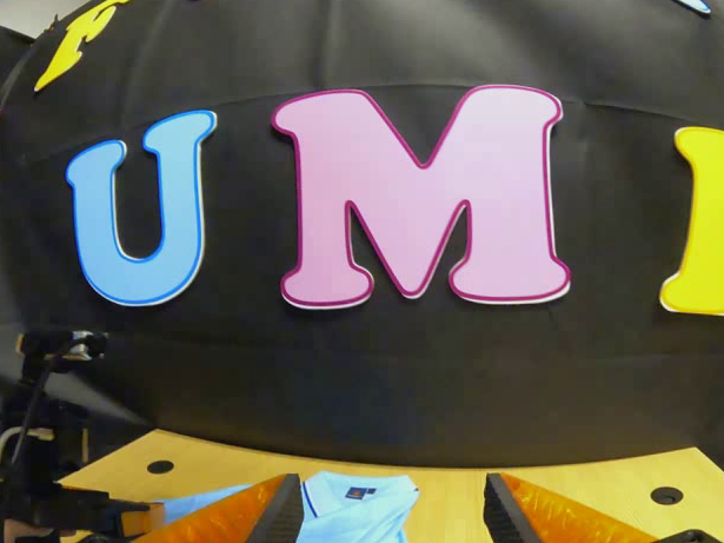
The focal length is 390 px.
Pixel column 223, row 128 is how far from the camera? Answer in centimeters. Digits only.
49.5
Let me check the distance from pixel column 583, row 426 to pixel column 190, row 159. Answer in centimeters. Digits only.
75.6
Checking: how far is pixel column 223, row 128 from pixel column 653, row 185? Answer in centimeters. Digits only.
60.6
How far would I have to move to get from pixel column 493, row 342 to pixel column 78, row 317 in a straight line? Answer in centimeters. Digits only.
67.0
